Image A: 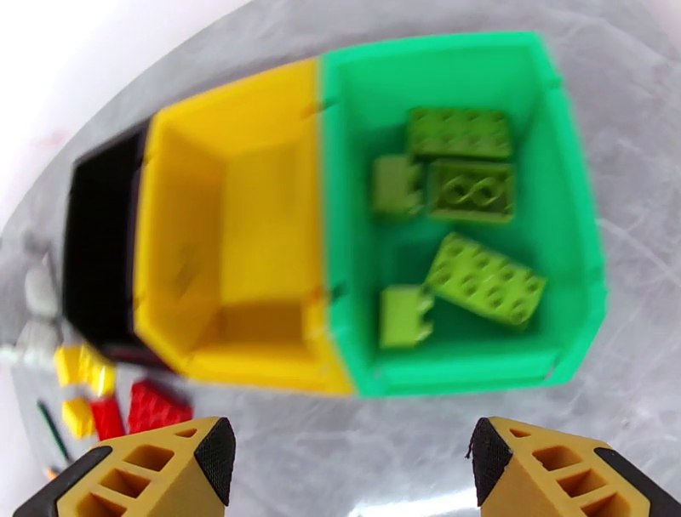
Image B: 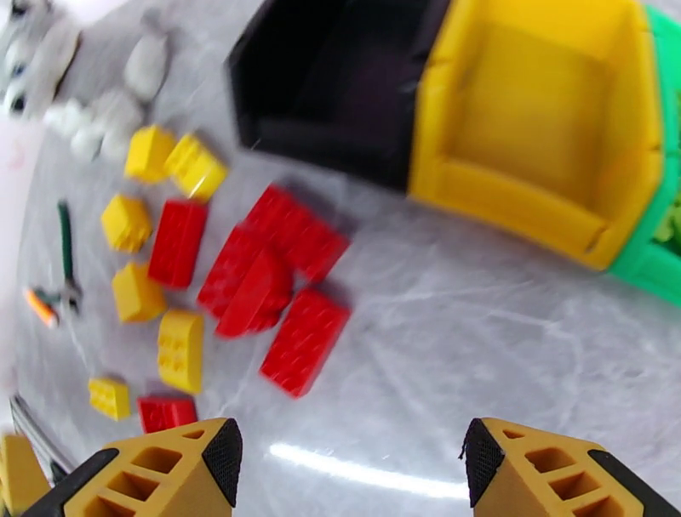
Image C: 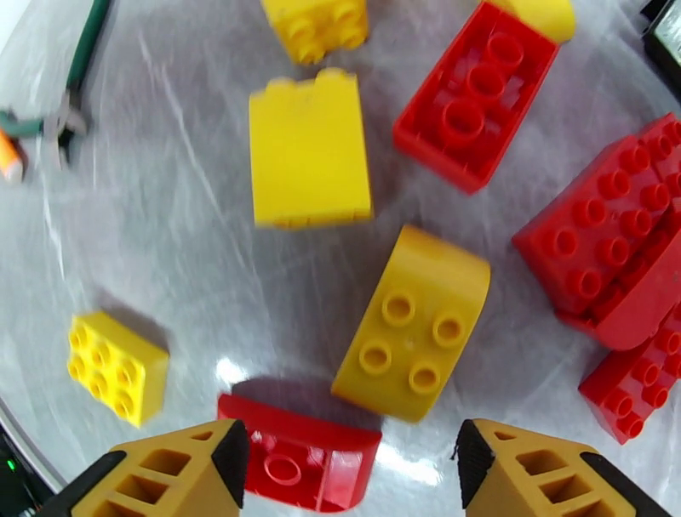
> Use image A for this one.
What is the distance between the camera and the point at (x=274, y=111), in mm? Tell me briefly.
About 205 mm.
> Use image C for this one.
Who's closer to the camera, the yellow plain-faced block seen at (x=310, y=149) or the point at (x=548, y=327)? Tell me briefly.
I'd say the yellow plain-faced block seen at (x=310, y=149).
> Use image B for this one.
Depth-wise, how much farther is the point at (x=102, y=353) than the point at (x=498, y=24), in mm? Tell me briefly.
Something like 84 mm.
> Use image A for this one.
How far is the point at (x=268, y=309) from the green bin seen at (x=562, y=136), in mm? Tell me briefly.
I'd say 206 mm.
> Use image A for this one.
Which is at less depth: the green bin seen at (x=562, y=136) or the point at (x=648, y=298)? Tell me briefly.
Closer: the green bin seen at (x=562, y=136)
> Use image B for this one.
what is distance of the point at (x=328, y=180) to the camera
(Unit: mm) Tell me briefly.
The depth is 237 mm.
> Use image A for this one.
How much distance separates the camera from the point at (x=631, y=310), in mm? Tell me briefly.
It's about 174 mm away.
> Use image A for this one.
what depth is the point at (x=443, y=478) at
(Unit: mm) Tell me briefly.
199 mm or so.
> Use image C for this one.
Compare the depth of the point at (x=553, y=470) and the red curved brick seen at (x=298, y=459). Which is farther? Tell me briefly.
Looks like the red curved brick seen at (x=298, y=459).
